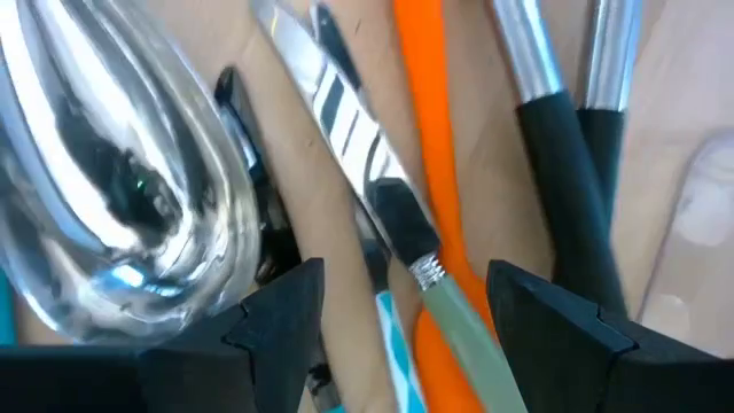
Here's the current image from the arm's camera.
| the pale green handle at pixel column 468, row 337 approach depth from the gripper tips | 0.6 inches |
| tool tip to the silver spoon at pixel column 115, row 172 | 3.8 inches |
| end effector lateral offset to the pale green handle at pixel column 468, row 337 | 1.0 inches right |
| in-hand camera vertical offset from the tool axis to the pale green handle at pixel column 468, row 337 | 1.4 inches down |
